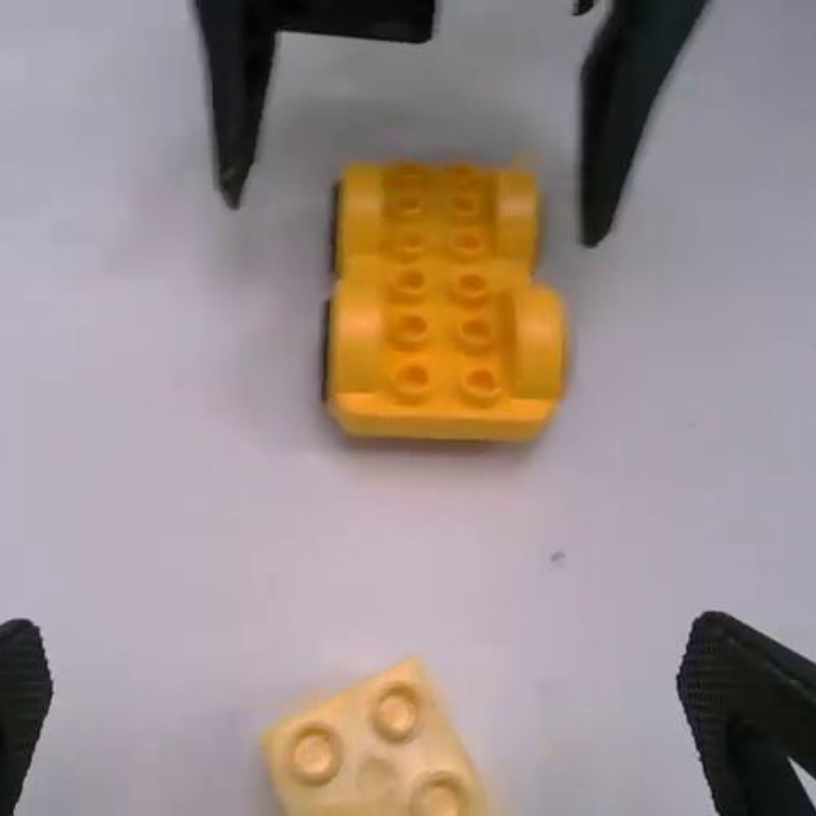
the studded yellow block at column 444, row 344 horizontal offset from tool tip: 0.02 m right
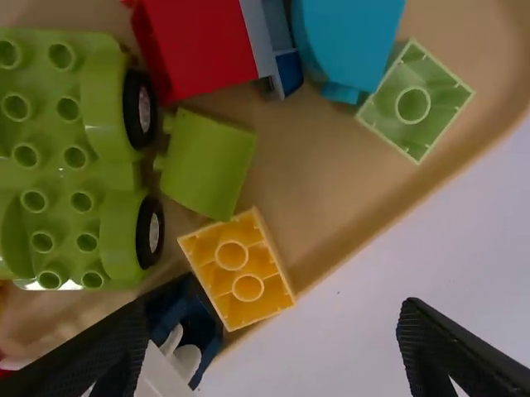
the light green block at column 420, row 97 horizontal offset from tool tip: 0.05 m right
